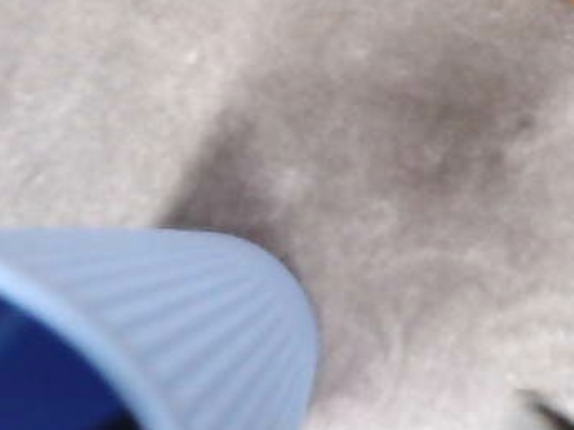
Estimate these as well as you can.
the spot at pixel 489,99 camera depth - 16.9 cm
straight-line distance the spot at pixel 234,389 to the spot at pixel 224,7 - 10.8 cm
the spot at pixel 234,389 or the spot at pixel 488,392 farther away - the spot at pixel 488,392
